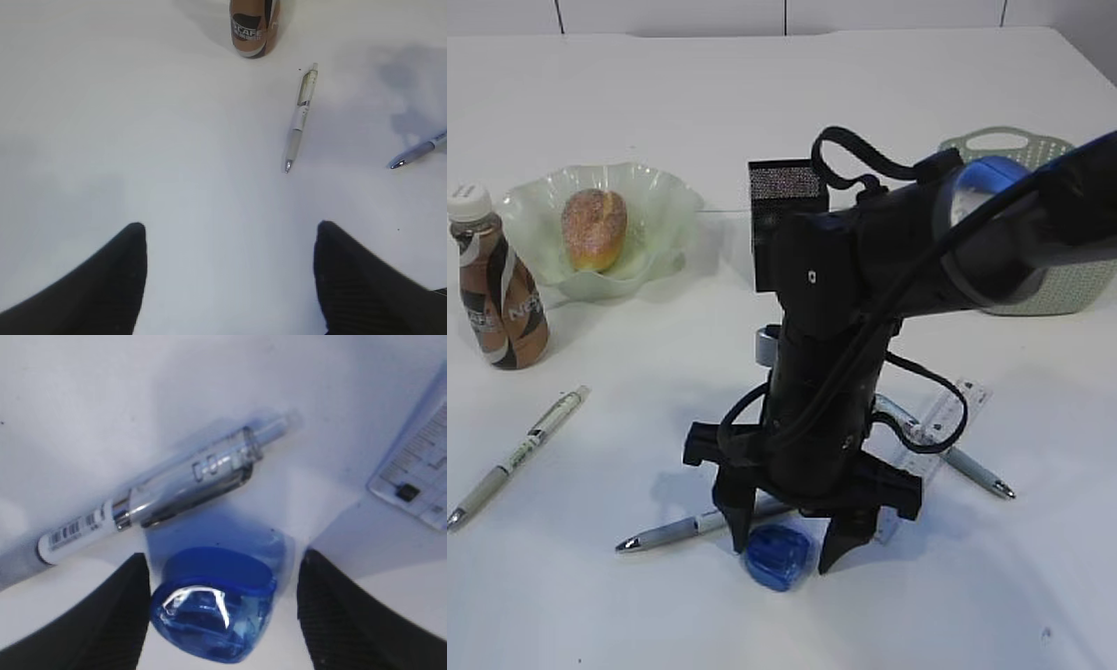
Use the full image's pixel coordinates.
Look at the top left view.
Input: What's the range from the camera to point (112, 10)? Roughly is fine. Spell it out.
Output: Forty-eight centimetres.
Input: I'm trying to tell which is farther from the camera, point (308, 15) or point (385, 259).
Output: Point (308, 15).
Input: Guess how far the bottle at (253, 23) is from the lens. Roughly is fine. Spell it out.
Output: Thirty-eight centimetres.
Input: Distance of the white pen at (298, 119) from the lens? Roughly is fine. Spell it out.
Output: Forty-two centimetres.
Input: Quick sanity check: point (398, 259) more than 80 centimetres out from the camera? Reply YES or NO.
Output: NO.
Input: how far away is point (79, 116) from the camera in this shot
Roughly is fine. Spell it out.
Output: Forty-five centimetres.
